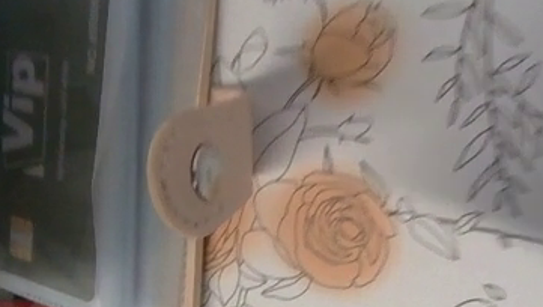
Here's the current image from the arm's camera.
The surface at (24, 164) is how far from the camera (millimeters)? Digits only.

166

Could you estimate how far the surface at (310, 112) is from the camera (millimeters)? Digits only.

143

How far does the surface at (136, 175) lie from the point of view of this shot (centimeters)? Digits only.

15.2

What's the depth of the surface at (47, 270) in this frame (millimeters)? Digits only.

166

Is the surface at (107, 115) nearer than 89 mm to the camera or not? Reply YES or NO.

NO

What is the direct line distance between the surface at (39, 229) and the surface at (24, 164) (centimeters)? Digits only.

1.7

